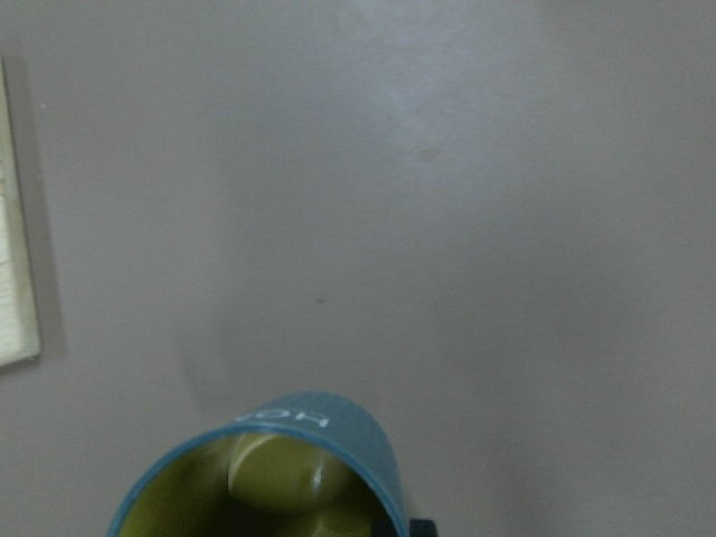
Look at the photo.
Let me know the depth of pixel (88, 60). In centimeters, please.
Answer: 38.2 cm or so.
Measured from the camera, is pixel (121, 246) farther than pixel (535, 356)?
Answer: yep
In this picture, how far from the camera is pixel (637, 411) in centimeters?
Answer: About 27.2 cm.
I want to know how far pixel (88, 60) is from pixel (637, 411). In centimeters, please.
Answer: I get 42.9 cm.
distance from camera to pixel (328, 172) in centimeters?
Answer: It's 33.1 cm away.
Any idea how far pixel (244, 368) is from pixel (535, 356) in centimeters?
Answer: They're about 17.3 cm apart.
